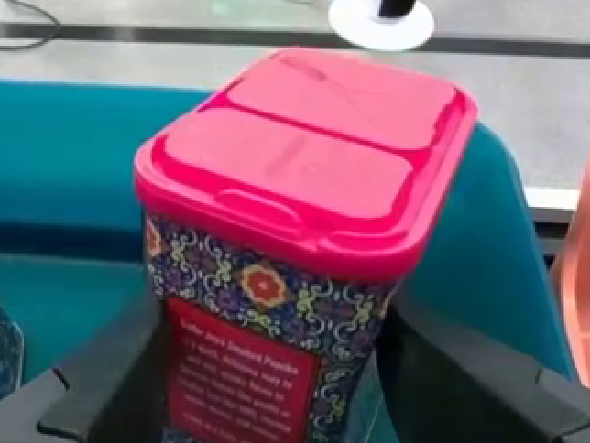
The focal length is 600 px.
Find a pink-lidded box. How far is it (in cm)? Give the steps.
Pixel: (294, 178)
Edges: (145, 231), (385, 311)
Size in the image = sqrt((385 - 145)^2 + (311 - 231)^2) = 253 px
True size: about 3.9 cm
Distance from the camera = focal length * true size / size in the image = 600 * 3.9 / 253 = 9.2 cm
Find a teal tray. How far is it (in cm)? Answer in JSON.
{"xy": [30, 143], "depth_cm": 15.7}
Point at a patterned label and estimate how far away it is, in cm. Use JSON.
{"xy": [240, 376], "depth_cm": 10.5}
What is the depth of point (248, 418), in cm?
11.2
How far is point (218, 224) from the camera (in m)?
0.09
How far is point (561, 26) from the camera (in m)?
1.76
